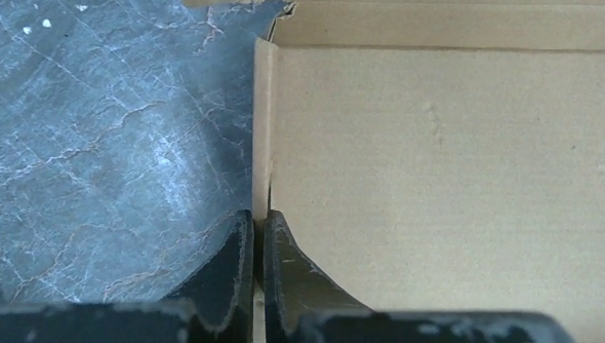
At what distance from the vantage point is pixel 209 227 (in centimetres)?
16.7

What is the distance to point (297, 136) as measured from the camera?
0.531ft

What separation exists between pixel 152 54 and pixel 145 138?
0.098 ft

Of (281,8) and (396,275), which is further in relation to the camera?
(396,275)

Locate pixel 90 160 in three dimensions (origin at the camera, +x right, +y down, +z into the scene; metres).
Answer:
(-0.078, -0.004, 0.157)

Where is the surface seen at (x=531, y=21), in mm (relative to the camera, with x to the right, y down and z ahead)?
(78, -51, 157)

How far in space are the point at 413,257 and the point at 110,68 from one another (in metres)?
0.134

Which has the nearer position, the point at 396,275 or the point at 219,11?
the point at 219,11

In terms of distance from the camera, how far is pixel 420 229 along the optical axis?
17.5 cm

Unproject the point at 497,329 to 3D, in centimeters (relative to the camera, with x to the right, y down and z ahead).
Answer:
(1.4, 1.2, 3.4)

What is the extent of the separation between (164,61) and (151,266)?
0.255 ft

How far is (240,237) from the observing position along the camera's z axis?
117 millimetres

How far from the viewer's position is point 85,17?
147 mm

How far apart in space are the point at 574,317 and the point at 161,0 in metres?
0.204

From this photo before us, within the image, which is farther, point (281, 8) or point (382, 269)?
point (382, 269)

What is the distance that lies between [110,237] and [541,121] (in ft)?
0.555

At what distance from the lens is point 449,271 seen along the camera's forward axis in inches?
7.09

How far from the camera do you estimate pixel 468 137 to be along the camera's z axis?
171 millimetres

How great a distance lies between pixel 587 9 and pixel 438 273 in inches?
4.18

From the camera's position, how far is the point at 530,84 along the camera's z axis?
0.170 meters

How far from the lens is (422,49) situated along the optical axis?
163mm
